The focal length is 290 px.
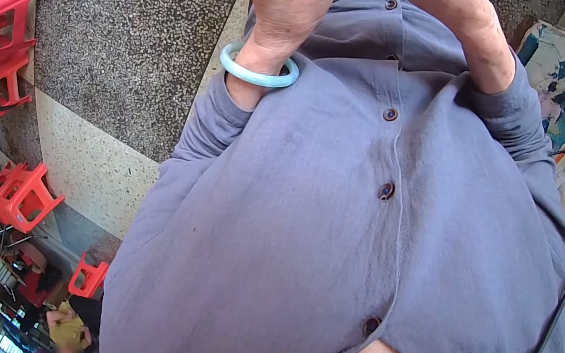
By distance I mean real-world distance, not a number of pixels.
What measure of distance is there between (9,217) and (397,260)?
95.59 inches

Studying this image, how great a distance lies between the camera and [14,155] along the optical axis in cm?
170.9

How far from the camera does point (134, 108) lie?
46.45 inches

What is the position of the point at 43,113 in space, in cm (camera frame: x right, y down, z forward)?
(-145.7, -35.1, 131.4)

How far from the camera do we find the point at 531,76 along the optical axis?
1.907 ft

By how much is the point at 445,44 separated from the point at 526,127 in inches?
4.59

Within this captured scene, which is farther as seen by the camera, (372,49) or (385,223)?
(372,49)

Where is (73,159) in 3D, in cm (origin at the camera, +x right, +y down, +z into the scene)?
(-133.6, -7.7, 152.5)

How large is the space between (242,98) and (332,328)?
0.618 ft

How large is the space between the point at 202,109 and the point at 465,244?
0.243m

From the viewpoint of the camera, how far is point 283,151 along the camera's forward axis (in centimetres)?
19.9

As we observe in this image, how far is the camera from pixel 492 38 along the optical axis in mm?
146

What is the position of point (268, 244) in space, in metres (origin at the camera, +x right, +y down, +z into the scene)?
(-0.008, 0.041, 0.170)

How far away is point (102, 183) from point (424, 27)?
1871 millimetres

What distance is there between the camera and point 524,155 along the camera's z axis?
0.716 feet

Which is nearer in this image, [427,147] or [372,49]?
[427,147]

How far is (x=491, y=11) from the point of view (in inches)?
5.59

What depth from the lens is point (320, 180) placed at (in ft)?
0.658

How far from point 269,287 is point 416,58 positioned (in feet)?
0.770

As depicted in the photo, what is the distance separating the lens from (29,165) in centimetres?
168.1
